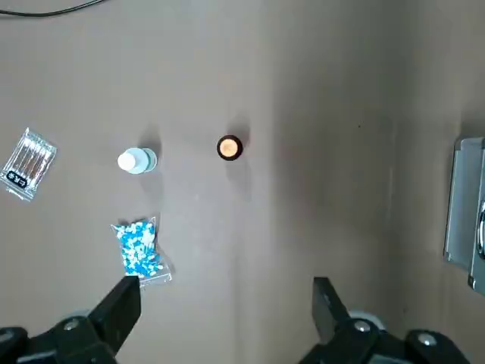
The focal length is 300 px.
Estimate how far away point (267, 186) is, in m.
0.583
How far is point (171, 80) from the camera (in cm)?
56.0
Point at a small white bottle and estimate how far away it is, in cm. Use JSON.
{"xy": [137, 161], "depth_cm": 49.6}
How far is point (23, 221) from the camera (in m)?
0.591
